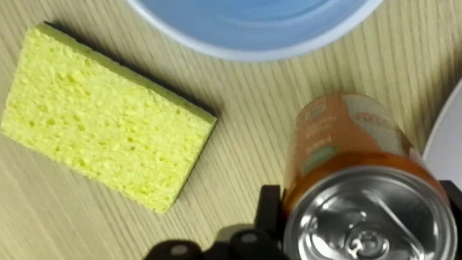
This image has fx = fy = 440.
Question: depth from camera for the yellow sponge located at (110, 117)
(Unit: mm) Reply in plain English.
Answer: The yellow sponge located at (110, 117) sits about 247 mm away.

Question: What's your best estimate of how long the yellow sponge located at (110, 117) is? (Unit: mm) Reply in plain English.
Answer: It's about 110 mm long.

